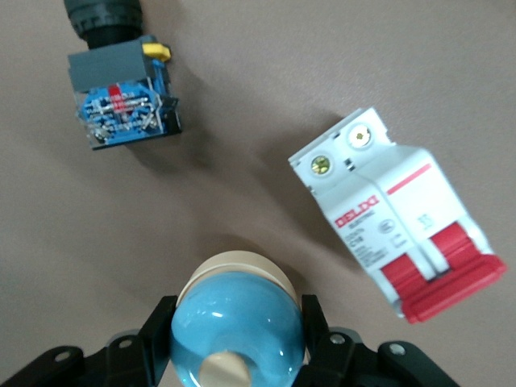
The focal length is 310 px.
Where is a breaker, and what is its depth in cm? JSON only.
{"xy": [395, 234], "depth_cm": 9.4}
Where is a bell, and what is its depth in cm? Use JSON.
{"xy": [238, 322], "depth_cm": 12.8}
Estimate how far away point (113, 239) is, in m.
0.169
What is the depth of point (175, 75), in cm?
15.0
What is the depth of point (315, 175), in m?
0.114
